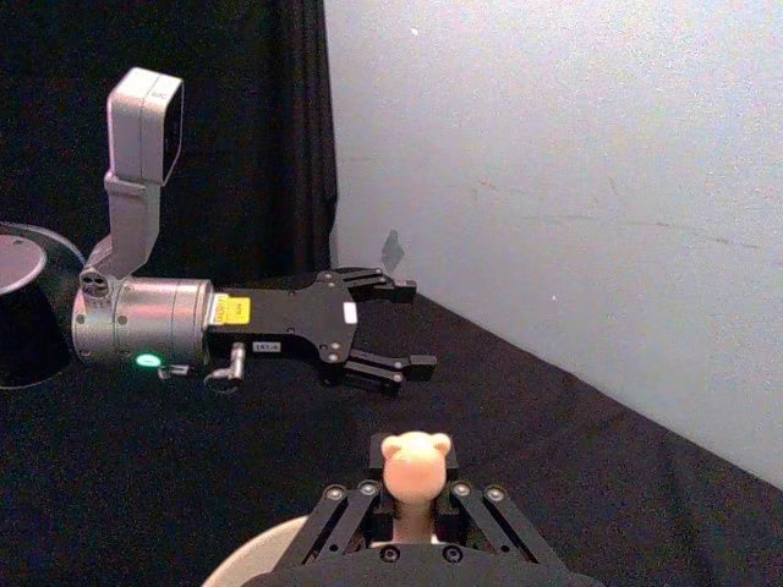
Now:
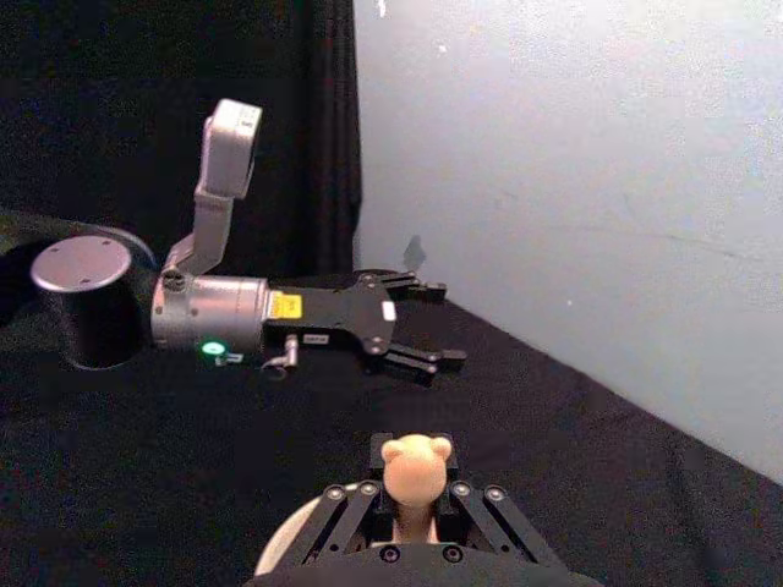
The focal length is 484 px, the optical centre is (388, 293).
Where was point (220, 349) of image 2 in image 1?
[156, 361]
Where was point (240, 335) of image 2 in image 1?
[178, 345]
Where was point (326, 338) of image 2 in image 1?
[277, 345]
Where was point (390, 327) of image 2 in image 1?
[351, 331]
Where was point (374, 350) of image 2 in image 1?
[332, 358]
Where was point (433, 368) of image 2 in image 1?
[399, 376]
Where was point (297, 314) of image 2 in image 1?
[245, 319]
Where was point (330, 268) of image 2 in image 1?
[307, 267]
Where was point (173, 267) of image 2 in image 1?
[92, 269]
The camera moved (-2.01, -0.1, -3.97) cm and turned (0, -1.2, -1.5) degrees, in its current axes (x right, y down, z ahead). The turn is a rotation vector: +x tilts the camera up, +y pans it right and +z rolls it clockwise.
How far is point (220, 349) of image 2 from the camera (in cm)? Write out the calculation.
Same point in image 1: (156, 361)
Lens distortion: small
With the camera's turn undone = (156, 361) rotated by (0, 1.2, 1.5) degrees = (167, 354)
Parallax in x = 167 − 220 = -53 px
Pixels from centre = 167 − 388 = -221 px
Depth = (focal length × move right − pixels from centre × move ahead) / parallax = (484 × (-2.01) − (-221) × (-3.97)) / (-53) = (-972.84 − 877.37) / (-53) = -1850.21 / (-53) = 34.9 cm
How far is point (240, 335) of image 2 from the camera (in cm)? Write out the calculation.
Same point in image 1: (178, 345)
Lens distortion: small
With the camera's turn undone = (178, 345) rotated by (0, 1.2, 1.5) degrees = (189, 339)
Parallax in x = 189 − 240 = -51 px
Pixels from centre = 189 − 388 = -199 px
Depth = (focal length × move right − pixels from centre × move ahead) / parallax = (484 × (-2.01) − (-199) × (-3.97)) / (-51) = (-972.84 − 790.03) / (-51) = -1762.87 / (-51) = 34.6 cm
